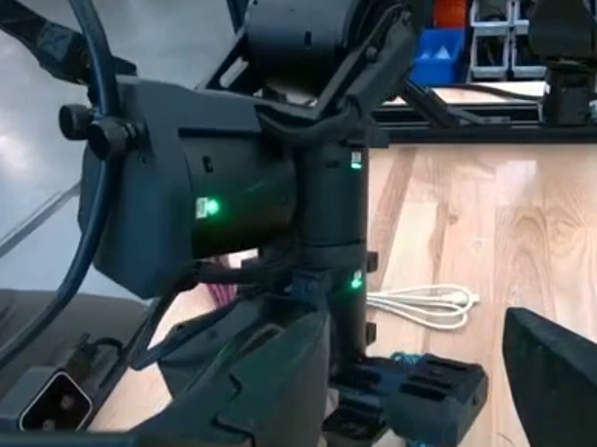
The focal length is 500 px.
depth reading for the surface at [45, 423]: 34.0 centimetres
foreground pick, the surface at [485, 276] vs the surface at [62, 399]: The surface at [62, 399]
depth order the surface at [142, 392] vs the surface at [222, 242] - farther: The surface at [142, 392]
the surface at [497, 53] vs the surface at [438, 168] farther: The surface at [497, 53]
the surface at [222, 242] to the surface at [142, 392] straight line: 23.4 centimetres
